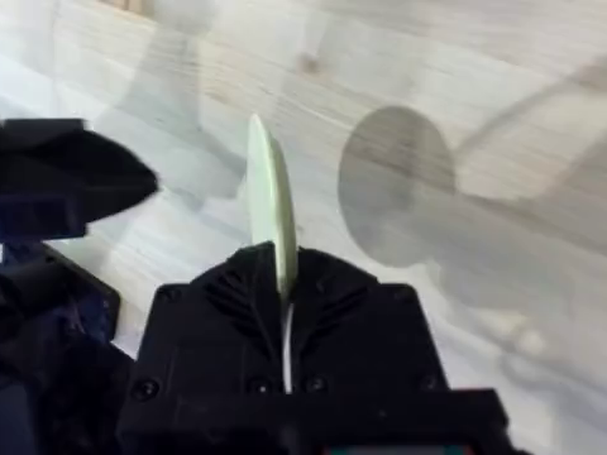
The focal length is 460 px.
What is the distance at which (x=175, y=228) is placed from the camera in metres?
0.45

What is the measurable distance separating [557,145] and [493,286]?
102 mm

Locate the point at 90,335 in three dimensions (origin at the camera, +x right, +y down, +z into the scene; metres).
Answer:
(-0.249, 0.127, 0.531)

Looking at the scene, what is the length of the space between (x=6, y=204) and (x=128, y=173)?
76 millimetres

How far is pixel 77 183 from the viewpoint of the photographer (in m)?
0.27

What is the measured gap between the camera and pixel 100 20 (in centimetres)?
43.5

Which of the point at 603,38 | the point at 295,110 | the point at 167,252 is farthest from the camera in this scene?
the point at 167,252

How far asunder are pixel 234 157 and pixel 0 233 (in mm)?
192

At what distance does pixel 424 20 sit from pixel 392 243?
6.19 inches

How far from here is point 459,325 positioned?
1.144ft

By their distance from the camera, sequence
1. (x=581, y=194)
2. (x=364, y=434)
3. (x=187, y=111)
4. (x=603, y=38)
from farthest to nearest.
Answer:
(x=187, y=111), (x=581, y=194), (x=603, y=38), (x=364, y=434)

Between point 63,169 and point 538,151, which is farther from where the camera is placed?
point 538,151

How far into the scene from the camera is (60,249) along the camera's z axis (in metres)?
0.54

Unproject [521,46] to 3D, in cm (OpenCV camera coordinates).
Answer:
(13.4, -11.2, 28.9)

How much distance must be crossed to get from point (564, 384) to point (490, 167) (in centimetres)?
15.8

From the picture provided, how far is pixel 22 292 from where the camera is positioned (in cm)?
47.9

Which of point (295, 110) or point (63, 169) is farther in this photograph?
point (295, 110)

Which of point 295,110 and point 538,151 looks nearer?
point 538,151

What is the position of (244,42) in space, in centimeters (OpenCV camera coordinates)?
(-4.8, -15.1, 37.2)

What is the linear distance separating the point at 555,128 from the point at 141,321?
1.409 ft

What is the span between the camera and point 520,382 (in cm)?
33.9

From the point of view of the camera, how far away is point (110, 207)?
29.0cm

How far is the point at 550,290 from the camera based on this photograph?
0.32 meters
